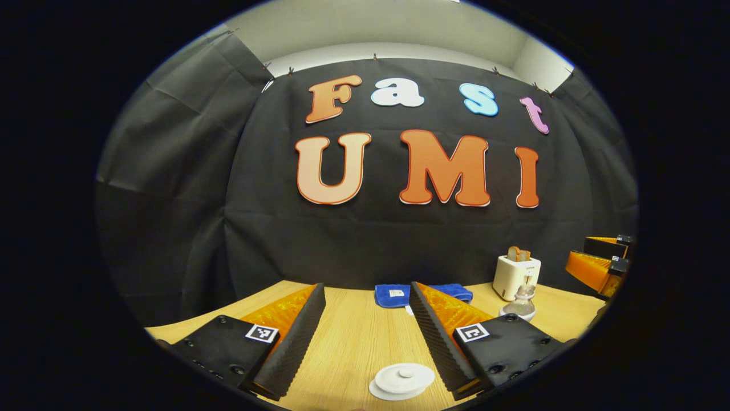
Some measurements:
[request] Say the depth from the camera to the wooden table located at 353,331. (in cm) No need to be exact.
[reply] 38
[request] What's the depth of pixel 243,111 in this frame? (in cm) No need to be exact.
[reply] 65
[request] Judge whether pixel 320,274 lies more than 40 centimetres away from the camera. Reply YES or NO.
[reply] YES.
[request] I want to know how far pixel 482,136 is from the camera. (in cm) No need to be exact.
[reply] 61
